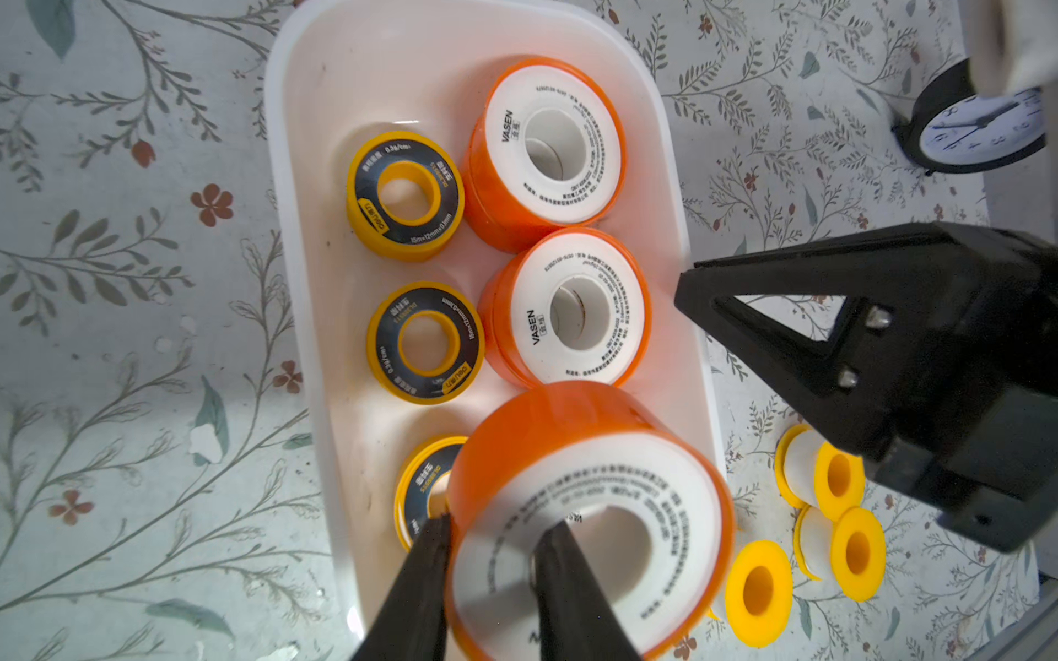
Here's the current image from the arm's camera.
grip width for the black-faced yellow roll at (398, 155) ... 0.053 metres
sensor-to-orange-rimmed spool at (571, 448) distance ... 0.072 metres
